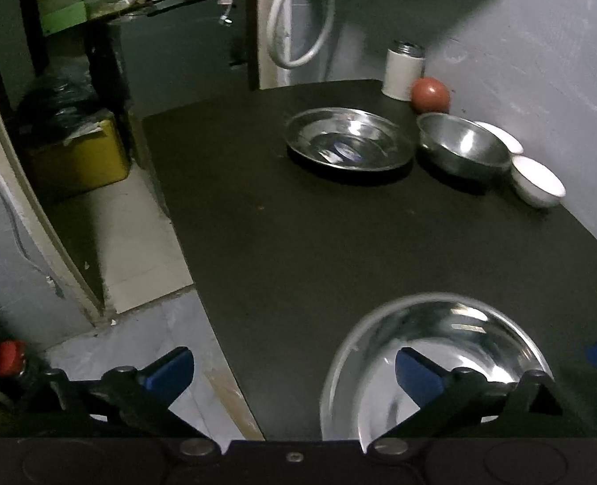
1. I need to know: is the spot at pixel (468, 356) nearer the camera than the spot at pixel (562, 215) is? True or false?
True.
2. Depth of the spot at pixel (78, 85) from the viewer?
120.1 centimetres.
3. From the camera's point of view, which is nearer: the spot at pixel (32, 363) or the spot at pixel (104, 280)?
The spot at pixel (32, 363).
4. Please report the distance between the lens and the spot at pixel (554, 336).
22.5 centimetres.
